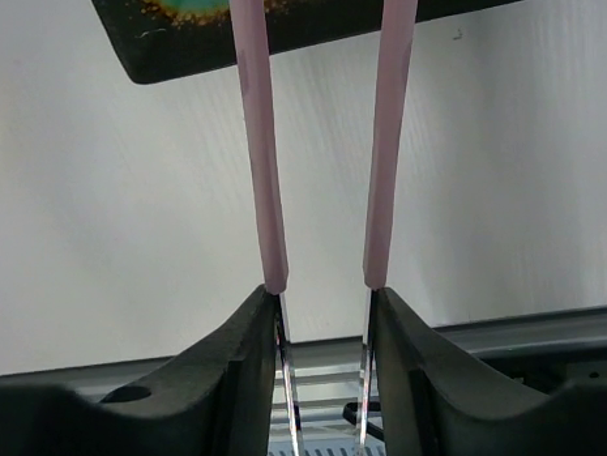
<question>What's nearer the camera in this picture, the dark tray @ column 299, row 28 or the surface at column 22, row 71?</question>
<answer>The dark tray @ column 299, row 28.</answer>
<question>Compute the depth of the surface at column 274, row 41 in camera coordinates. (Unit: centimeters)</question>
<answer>Approximately 23.2 cm.</answer>
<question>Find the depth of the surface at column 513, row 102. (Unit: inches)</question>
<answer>Approximately 10.0 in.</answer>
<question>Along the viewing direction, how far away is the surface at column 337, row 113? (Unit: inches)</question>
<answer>Approximately 10.7 in.</answer>
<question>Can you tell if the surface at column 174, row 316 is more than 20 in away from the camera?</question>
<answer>No.</answer>
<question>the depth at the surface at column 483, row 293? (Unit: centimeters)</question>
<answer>Approximately 32.4 cm.</answer>
